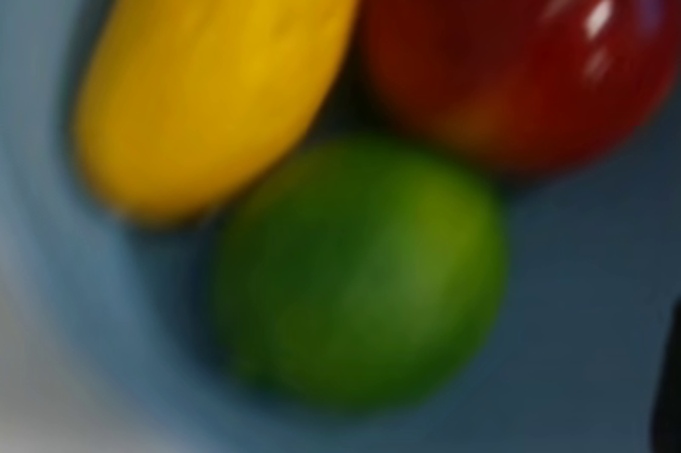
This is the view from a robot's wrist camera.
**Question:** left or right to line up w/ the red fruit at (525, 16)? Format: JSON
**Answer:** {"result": "right"}

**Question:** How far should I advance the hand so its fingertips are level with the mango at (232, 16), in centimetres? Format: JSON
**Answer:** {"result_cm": 11.7}

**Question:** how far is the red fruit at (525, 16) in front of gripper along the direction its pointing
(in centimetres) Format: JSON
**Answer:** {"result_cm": 11.2}

